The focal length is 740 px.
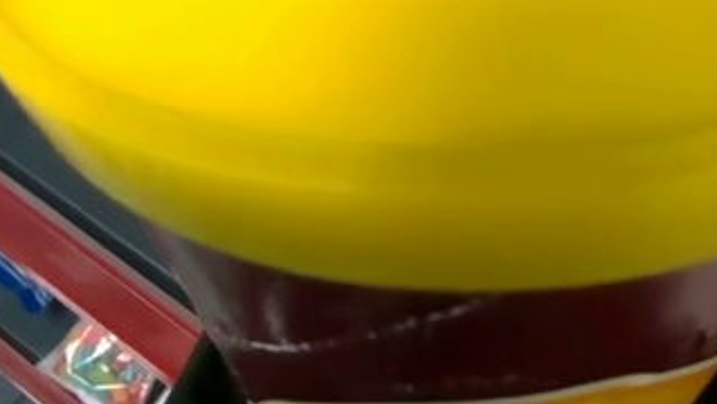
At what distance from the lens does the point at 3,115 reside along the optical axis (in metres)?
0.411

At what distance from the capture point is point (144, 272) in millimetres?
351

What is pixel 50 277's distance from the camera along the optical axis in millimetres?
379

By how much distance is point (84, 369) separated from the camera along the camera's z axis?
2.439ft

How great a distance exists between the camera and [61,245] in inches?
14.53
